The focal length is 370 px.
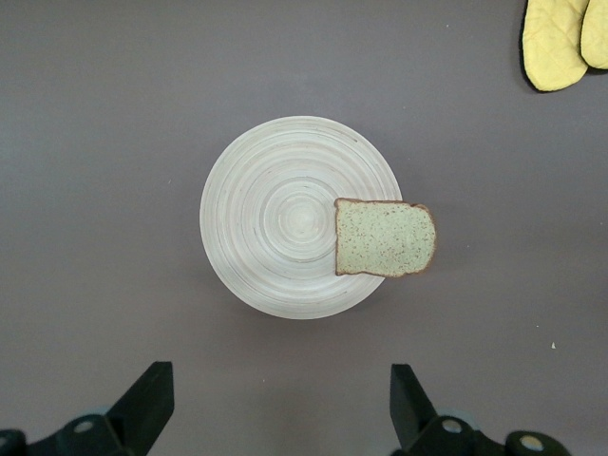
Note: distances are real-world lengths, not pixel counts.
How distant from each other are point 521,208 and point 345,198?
0.275 metres

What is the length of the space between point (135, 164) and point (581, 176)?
2.230 ft

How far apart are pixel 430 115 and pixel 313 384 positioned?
18.37 inches

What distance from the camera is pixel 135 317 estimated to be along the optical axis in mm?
598

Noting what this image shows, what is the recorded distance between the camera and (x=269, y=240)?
22.22 inches

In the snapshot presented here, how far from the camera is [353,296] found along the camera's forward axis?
21.80 inches

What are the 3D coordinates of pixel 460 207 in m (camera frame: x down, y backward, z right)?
(-0.038, -0.564, 0.236)

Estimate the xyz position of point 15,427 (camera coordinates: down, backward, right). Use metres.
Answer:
(0.337, -0.632, -0.502)

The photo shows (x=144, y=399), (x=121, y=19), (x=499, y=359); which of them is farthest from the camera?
(x=499, y=359)

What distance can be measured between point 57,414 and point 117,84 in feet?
1.836

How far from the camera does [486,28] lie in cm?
52.3

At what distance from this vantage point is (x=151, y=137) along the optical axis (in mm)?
553

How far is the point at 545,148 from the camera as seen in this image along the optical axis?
548 millimetres

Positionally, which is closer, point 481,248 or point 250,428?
point 481,248

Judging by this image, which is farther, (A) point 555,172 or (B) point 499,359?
(B) point 499,359

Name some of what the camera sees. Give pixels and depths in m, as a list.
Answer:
- bread (384, 238): 0.520 m
- plate (275, 218): 0.561 m

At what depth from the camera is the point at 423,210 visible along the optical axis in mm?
498

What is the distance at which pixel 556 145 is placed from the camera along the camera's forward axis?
0.547 m
